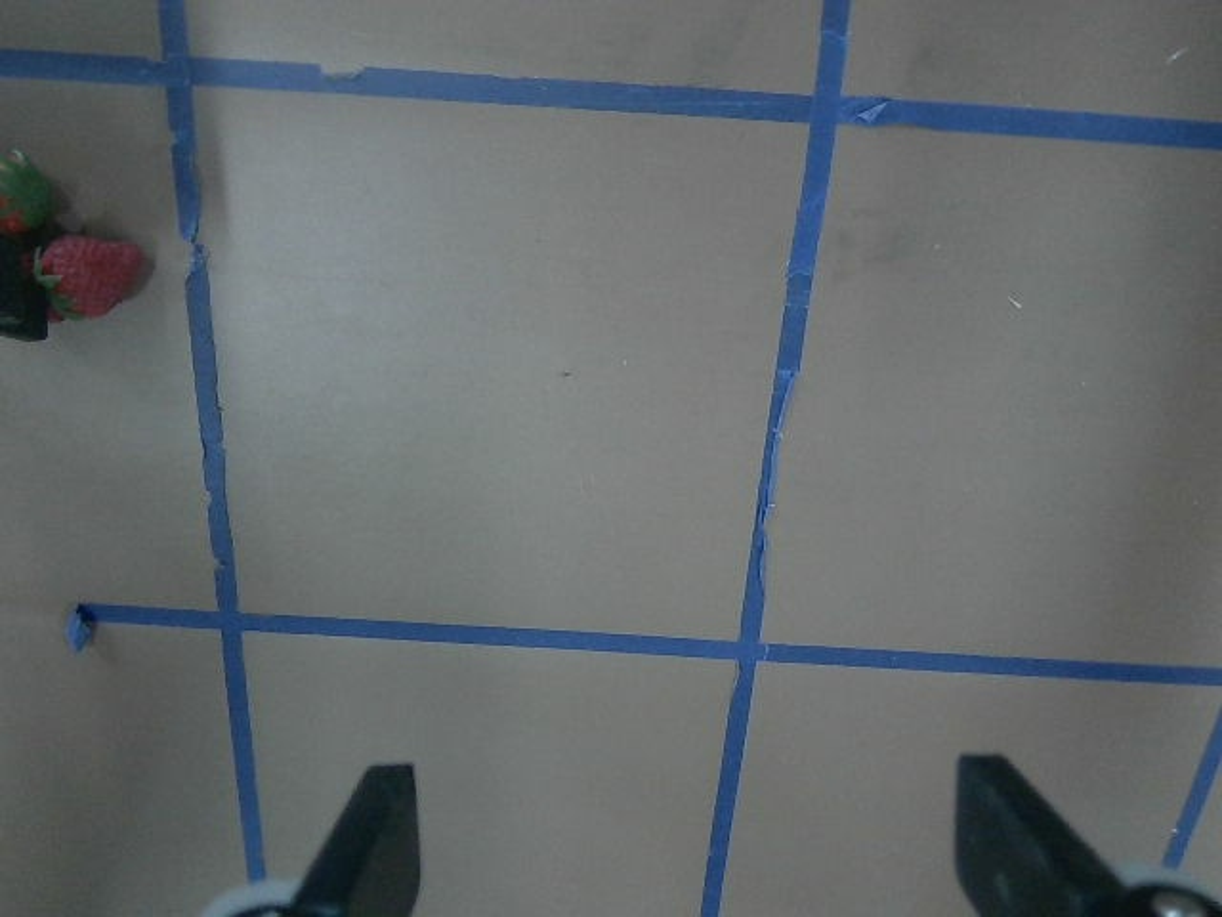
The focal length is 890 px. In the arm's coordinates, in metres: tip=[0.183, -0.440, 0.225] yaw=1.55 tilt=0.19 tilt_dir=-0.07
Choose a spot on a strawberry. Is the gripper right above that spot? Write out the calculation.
Strawberry: at (86, 276)
Spot straight below the gripper: (650, 437)
Error right in the picture ≈ -0.215 m
Error up in the picture ≈ 0.078 m
Picture right, in the arm's axes = (cos(yaw), sin(yaw)) = (cos(1.55), sin(1.55)) = (0.021, 1.000)
Picture up, in the arm's axes = (-sin(yaw), cos(yaw)) = (-1.000, 0.021)
Move = error right × picture right + error up × picture up = -0.215 × (0.021, 1.000) + 0.078 × (-1.000, 0.021) = (-0.083, -0.213) m
Target = tip + move = (0.183, -0.440) + (-0.083, -0.213) = (0.100, -0.653) m
Length of the move = √((-0.083)² + (-0.213)²) = 0.229 m
Lined up (within 0.02 m)? 0.229 ≥ 0.02, so no
